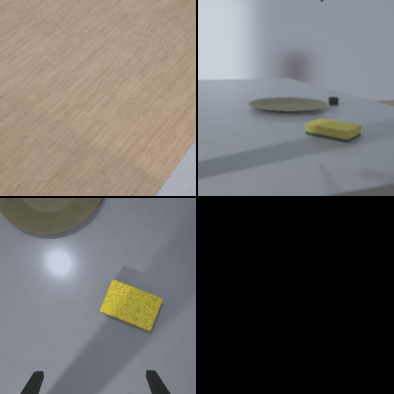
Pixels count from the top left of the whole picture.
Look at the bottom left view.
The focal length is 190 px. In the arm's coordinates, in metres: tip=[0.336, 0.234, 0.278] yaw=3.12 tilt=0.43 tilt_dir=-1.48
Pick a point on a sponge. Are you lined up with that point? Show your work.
Sponge: pixel (131, 304)
Where the gripper would land: (101, 333)
Gap right in the image: about 0.062 m
Gap up in the image: about 0.059 m
Image right, in the arm's axes = (cos(yaw), sin(yaw)) = (cos(3.12), sin(3.12)) = (-1.000, 0.022)
Image up, in the arm's axes = (-sin(yaw), cos(yaw)) = (-0.022, -1.000)
Move = gap right * image right + gap up * image up = 0.062 * (-1.000, 0.022) + 0.059 * (-0.022, -1.000) = (-0.063, -0.058) m
Target = tip + move = (0.336, 0.234) + (-0.063, -0.058) = (0.273, 0.176) m
Distance to move = sqrt((-0.063)^2 + (-0.058)^2) = 0.086 m
Lined up (within 0.02 m)? 0.086 >= 0.02, so no
